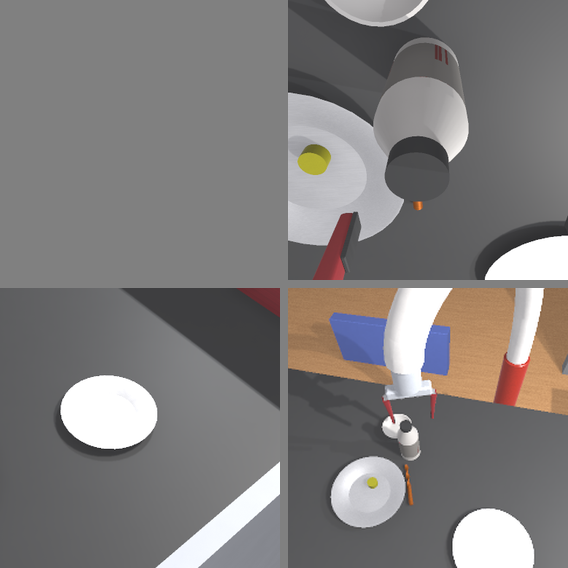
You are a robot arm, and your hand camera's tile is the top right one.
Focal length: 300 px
Input: Quick one: lateral offset from the jaws to the cap? A rough figure will do.
Output: Should be 5 inches left.
Input: Say how far the tool tip is from the plate located at 325,195. A rough figure will do.
Output: Close to 10 inches.
Input: Give the along-axis distance from the fingertip plane to the cap. A rough figure will do.
Output: It's 5 inches.
